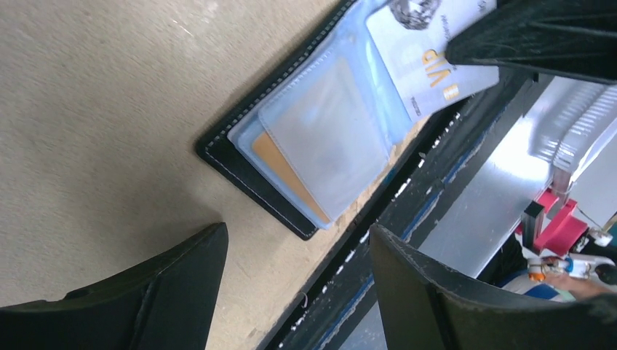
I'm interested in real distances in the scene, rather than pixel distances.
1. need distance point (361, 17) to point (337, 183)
82 mm
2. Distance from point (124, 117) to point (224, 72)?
36 mm
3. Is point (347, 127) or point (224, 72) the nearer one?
Point (224, 72)
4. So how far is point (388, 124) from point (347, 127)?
39 mm
